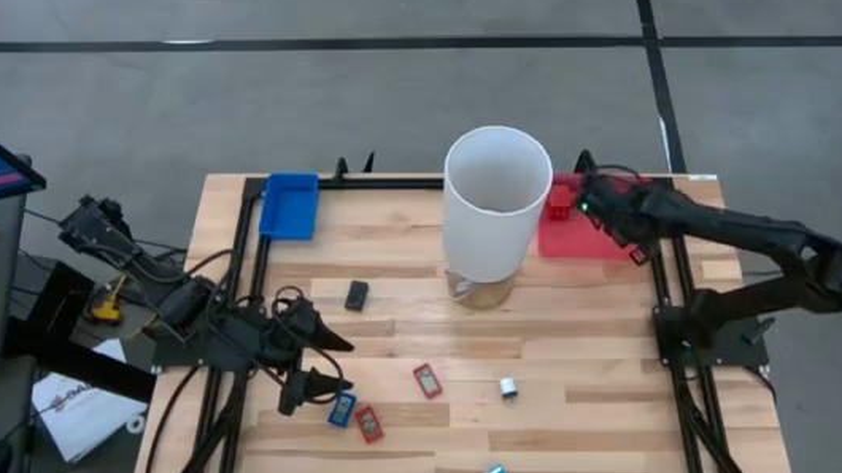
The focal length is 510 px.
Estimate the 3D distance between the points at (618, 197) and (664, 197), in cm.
7.7
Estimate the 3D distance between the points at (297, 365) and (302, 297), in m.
0.09
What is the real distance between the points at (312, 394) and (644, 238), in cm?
56.8
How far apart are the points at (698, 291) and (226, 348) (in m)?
0.79
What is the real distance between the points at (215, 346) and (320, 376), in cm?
15.3
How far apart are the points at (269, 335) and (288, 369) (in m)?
0.06
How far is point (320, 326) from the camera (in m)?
0.76
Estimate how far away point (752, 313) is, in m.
0.81
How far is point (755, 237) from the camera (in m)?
0.68
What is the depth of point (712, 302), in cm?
87.8
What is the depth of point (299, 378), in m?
0.66
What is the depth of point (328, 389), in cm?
71.0
